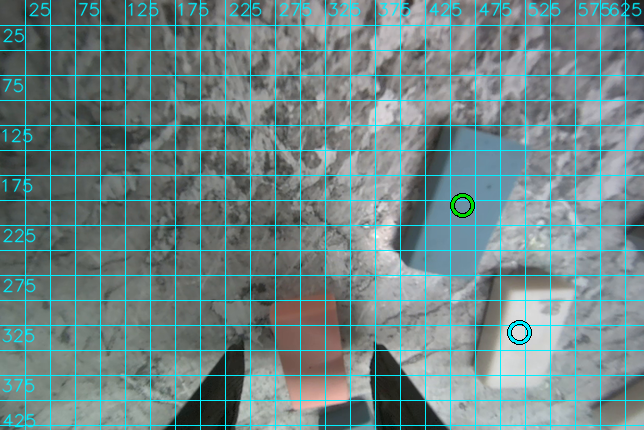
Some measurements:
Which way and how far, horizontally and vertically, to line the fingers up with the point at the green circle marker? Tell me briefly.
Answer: Adjust 2.0 inches right and 2.2 inches up.
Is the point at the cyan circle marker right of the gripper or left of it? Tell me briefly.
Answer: Right for the point at the cyan circle marker.
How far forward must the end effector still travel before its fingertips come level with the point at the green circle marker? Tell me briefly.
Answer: Roughly 0.3 inches ahead of the tips.
